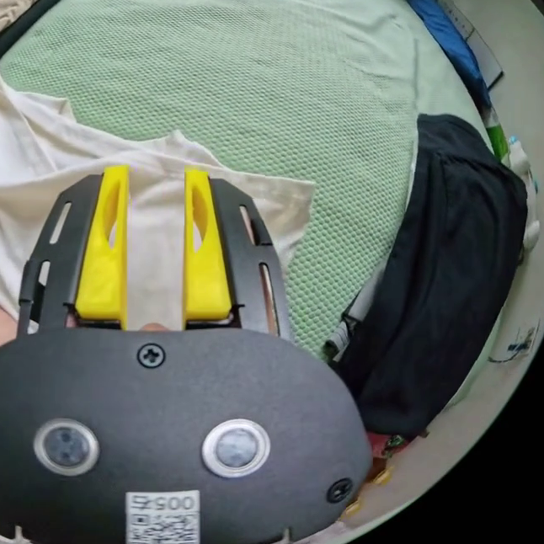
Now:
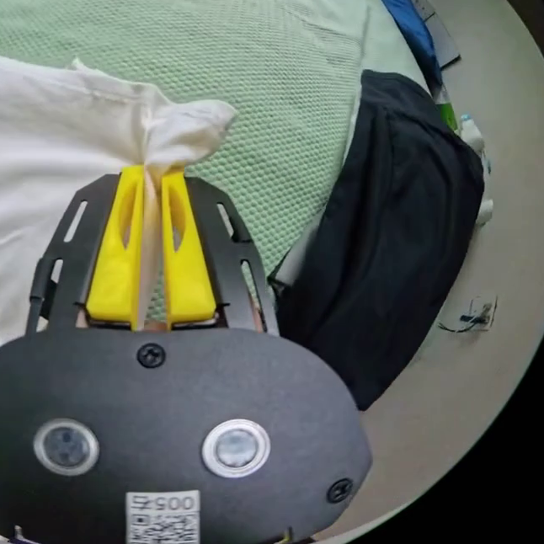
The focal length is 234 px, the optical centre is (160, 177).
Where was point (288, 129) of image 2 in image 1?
[358, 181]
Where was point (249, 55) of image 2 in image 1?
[321, 114]
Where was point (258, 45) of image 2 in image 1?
[327, 104]
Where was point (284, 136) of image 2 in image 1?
[354, 187]
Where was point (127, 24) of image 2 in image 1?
[216, 91]
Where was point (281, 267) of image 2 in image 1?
[354, 304]
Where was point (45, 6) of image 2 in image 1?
[139, 71]
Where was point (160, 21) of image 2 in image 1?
[243, 87]
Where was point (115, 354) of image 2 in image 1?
on the gripper
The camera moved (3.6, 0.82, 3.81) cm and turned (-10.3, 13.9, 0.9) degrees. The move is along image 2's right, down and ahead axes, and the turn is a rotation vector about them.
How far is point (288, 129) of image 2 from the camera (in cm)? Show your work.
Match in image 1: (358, 181)
Lens distortion: too large to triangulate
Depth ≈ 21.6 cm
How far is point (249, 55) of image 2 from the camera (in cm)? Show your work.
Match in image 1: (321, 114)
Lens distortion: too large to triangulate
Depth ≈ 22.9 cm
